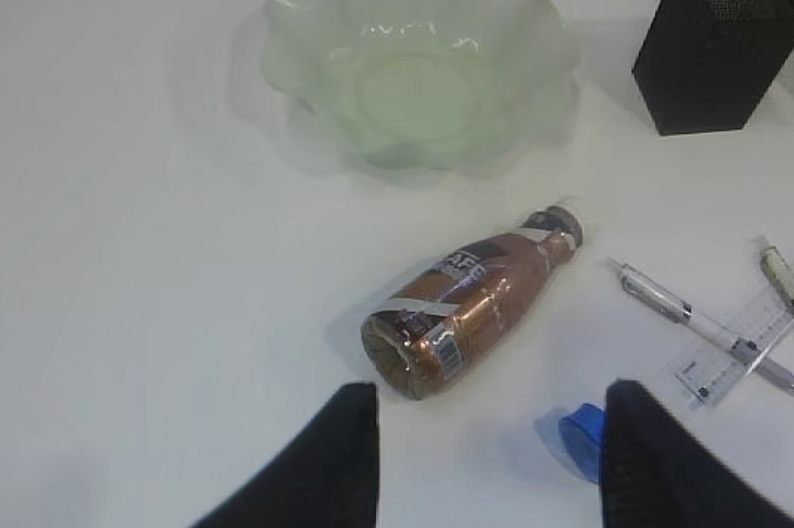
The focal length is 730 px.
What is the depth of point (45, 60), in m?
0.517
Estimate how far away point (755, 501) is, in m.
0.083
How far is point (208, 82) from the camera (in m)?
0.527
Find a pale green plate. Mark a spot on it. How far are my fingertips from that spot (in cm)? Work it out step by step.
Where the fingertips would meet: at (492, 434), depth ≈ 12.0 cm
Pale green plate: at (439, 55), depth ≈ 57.3 cm
Forward = object depth − fingertip depth = 57.3 − 12.0 = 45.3 cm
Right of the fingertips ≈ -3.3 cm
Down from the fingertips ≈ -17.7 cm
Distance = √(forward² + right² + down²) = √(45.3² + (-3.3)² + (-17.7)²) = 48.7 cm
